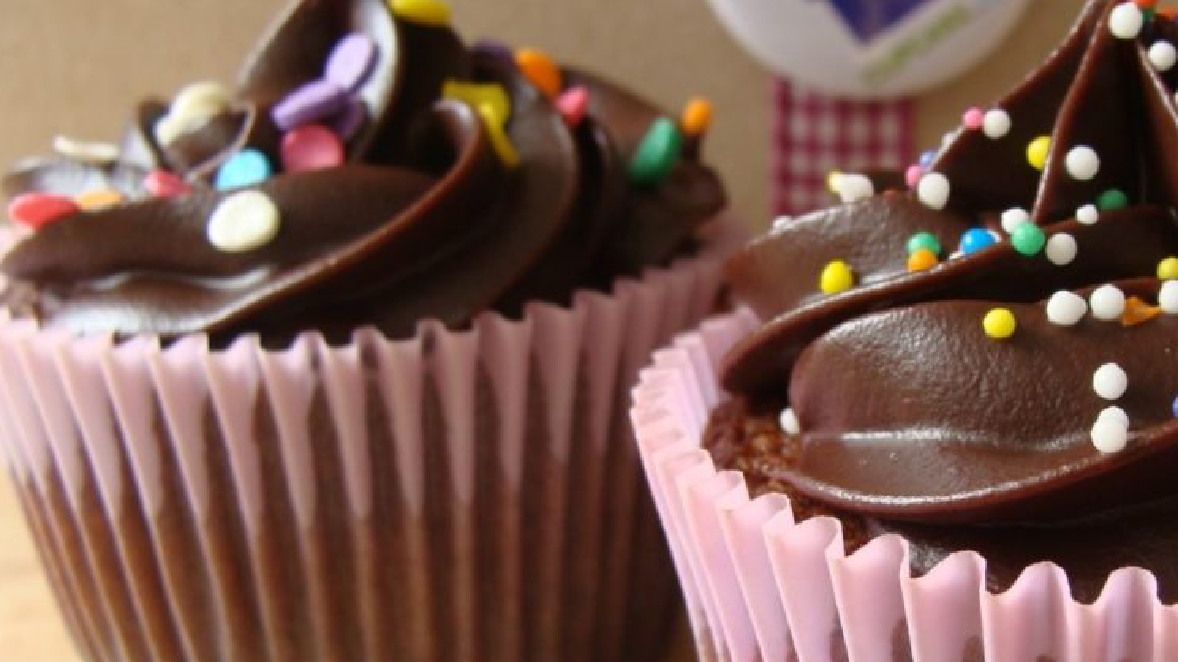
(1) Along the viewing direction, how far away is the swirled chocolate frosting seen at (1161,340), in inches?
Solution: 7
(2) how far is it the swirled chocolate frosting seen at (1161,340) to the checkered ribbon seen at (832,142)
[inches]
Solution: 3
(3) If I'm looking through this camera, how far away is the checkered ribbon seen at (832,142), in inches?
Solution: 10
